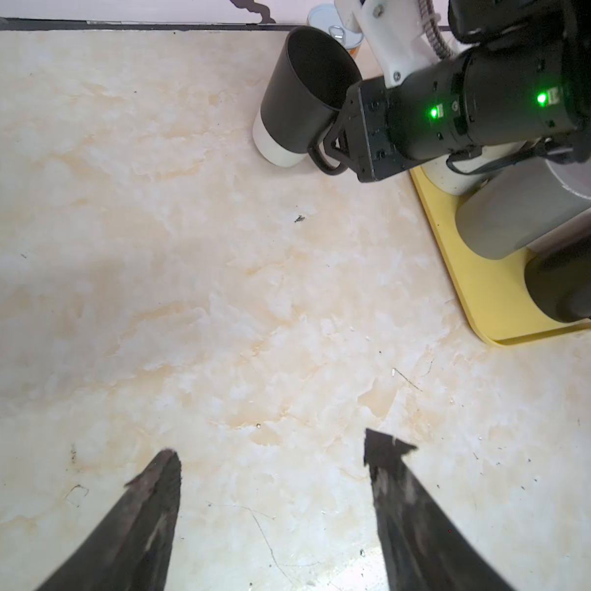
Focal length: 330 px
Question: In which direction, left or right, would the grey cup at (520, 214) need to slide to be horizontally centred in this wrist-camera image?
Answer: left

Question: In the frame, which way do you look from the grey cup at (520, 214) to find the yellow tray at (495, 312): down or up?
Answer: down

Question: Along the horizontal axis, is the end effector left of the yellow tray at (495, 312)?
Answer: yes

Question: Moving the gripper 5 inches ahead, are its fingertips left short of the grey cup at (520, 214)?
Answer: yes

Question: Is 4 inches of forward travel too little to carry the fingertips to the point where they line up with the yellow tray at (495, 312)?
Answer: yes

